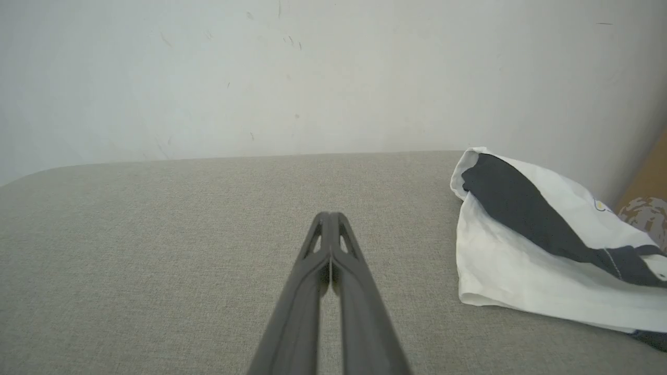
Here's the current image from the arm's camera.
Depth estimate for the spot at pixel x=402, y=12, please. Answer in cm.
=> Close to 50.9 centimetres.
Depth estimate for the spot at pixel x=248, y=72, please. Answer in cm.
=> Close to 58.5 centimetres.
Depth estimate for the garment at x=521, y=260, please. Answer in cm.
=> Close to 23.1 centimetres.
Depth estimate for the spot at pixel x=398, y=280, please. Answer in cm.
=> Close to 24.1 centimetres.
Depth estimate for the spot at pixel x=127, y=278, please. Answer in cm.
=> Close to 25.0 centimetres.
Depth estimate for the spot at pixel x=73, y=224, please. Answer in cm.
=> Close to 32.7 centimetres.
